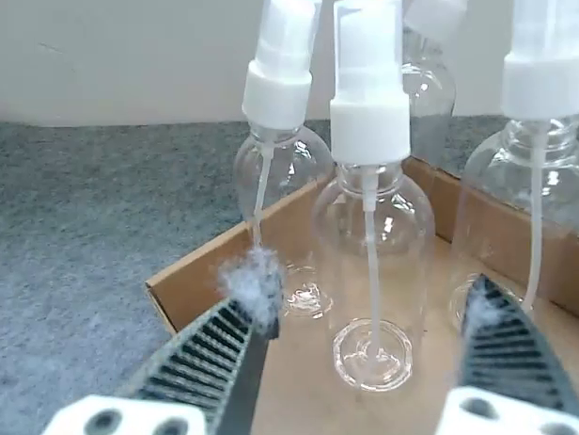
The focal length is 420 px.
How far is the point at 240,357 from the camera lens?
0.095 metres

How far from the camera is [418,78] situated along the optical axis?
0.192m

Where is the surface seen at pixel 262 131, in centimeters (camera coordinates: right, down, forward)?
(-1.0, -3.2, 15.6)

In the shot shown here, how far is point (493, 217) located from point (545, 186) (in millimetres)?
20

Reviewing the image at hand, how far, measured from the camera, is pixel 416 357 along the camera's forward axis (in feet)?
0.626

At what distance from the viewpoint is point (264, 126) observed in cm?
15.3

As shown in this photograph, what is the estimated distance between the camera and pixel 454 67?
1.029 feet

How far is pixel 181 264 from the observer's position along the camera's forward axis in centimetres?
19.9

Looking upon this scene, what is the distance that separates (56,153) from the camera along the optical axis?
1.287ft

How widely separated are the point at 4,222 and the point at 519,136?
1.130 ft

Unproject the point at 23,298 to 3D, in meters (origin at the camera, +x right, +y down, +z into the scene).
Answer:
(-0.161, 0.049, 0.258)

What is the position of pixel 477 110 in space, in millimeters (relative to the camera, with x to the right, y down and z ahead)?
(146, -83, 329)

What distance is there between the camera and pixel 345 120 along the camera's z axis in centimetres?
11.9

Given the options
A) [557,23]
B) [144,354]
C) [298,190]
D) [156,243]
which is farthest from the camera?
[156,243]

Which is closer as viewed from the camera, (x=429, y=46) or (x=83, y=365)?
(x=429, y=46)

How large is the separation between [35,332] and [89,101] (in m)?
0.251

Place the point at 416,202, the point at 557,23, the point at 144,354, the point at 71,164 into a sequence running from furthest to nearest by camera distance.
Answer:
the point at 71,164
the point at 144,354
the point at 416,202
the point at 557,23

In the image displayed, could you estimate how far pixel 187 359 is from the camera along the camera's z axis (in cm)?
9.2

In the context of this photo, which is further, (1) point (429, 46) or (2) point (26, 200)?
(2) point (26, 200)

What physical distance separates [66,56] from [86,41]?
0.031 metres

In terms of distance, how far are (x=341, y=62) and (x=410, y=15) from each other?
0.091 metres

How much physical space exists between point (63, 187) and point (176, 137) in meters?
0.100

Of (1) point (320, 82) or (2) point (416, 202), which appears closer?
(2) point (416, 202)
